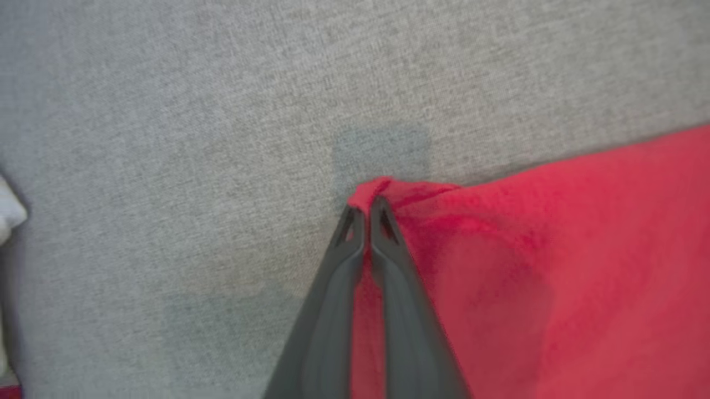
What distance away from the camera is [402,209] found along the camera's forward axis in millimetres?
95

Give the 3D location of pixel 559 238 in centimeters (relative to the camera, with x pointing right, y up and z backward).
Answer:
(6.8, -1.6, -9.0)

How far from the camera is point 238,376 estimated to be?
0.358 ft

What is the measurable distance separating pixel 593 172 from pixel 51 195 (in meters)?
0.212

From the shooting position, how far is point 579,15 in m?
0.084

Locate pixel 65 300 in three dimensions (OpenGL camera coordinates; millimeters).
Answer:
(-133, -51, -117)

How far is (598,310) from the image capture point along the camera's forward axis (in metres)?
0.091

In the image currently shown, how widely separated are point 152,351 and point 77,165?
0.085 meters

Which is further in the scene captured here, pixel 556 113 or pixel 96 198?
pixel 96 198

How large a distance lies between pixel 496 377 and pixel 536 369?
0.014 metres

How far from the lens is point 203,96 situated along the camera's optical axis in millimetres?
100

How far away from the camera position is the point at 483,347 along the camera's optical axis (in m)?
0.098

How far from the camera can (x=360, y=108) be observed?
0.306 feet

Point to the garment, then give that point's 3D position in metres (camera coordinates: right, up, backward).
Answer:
[526,266], at (0.059, -0.026, -0.093)

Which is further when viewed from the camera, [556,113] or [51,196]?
[51,196]

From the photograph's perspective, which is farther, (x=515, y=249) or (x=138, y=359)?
(x=138, y=359)

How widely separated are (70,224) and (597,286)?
209 mm

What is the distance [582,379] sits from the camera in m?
0.094
